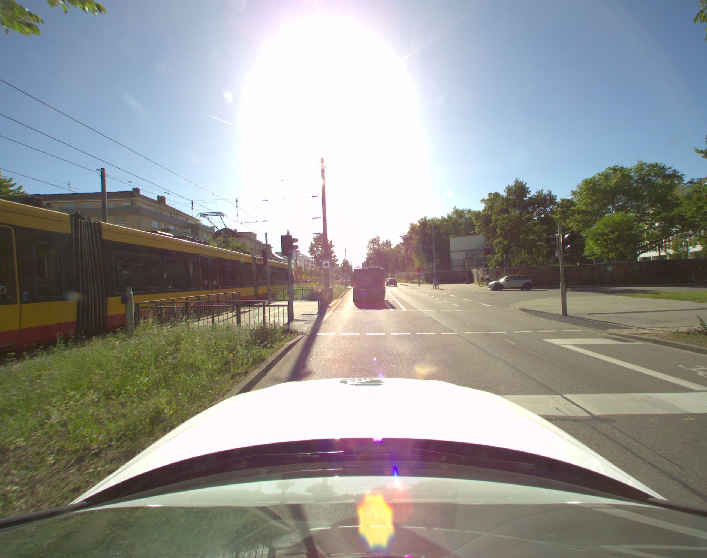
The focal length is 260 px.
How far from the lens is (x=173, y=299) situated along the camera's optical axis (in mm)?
8880

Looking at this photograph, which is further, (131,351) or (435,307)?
(435,307)

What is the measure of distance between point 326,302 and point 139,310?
357 inches

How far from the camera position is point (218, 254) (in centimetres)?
1354

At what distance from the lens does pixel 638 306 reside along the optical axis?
10.9 meters

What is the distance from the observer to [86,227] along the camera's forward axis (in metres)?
6.95

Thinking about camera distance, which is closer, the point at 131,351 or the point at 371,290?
the point at 131,351

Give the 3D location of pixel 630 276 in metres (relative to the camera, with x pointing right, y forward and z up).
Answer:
(27.47, 26.74, 0.09)

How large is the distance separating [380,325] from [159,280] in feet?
27.3

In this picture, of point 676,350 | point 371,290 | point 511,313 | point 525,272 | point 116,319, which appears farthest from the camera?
point 525,272

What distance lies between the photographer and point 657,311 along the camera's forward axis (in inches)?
383

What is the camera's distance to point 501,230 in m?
31.1

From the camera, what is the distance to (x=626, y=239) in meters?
26.3

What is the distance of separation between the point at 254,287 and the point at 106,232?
34.4 ft

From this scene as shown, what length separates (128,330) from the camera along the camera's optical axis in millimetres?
6813

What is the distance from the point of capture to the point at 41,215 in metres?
6.03

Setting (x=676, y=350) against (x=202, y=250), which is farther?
(x=202, y=250)

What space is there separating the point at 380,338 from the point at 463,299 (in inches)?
493

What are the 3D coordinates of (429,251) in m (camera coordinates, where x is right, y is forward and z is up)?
(17.39, 64.86, 6.40)

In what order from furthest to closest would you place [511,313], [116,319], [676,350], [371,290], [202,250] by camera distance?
1. [371,290]
2. [202,250]
3. [511,313]
4. [116,319]
5. [676,350]

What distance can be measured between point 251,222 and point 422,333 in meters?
15.4

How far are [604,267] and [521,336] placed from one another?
2998 centimetres

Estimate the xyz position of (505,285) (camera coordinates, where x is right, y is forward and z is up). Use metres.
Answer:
(13.96, 25.12, -0.77)
